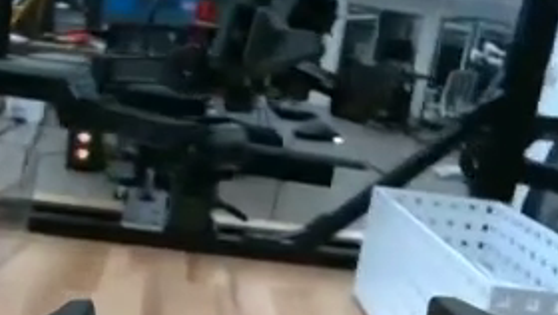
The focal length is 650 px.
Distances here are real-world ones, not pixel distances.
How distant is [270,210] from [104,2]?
47.5 centimetres

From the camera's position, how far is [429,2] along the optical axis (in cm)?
458.6

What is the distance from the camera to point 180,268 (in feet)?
2.303

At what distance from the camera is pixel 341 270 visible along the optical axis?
0.791 metres

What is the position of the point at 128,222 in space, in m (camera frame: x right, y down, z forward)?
(-0.182, 0.078, 0.761)

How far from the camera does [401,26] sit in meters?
4.615

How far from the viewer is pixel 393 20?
4.595 meters

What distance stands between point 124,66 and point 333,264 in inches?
14.36

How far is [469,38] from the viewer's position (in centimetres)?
469.3

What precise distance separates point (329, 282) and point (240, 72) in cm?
28.0

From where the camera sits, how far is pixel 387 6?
4.562 metres

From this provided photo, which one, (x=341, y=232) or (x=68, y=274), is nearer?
(x=68, y=274)

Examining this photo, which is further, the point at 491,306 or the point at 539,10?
the point at 539,10

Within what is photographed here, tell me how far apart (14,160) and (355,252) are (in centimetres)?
41.7

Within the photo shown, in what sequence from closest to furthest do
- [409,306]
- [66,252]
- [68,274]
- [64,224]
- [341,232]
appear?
[409,306] → [68,274] → [66,252] → [64,224] → [341,232]

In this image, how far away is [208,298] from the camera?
2.074ft

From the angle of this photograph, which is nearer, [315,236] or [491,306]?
[491,306]

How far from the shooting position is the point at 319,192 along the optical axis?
50.23 inches

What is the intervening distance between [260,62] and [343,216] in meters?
0.274

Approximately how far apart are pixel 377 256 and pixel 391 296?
57mm

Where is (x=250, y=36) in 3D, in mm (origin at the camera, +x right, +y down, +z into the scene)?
(-28, -107, 589)

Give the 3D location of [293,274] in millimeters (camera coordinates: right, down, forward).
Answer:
(16, 136, 747)

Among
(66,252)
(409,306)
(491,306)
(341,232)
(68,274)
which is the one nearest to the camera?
(491,306)
